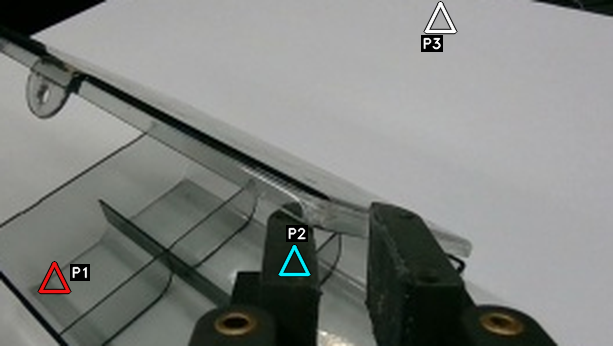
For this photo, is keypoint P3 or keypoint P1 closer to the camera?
keypoint P1
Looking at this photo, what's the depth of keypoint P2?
0.08 m
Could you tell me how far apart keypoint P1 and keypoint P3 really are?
0.36 m
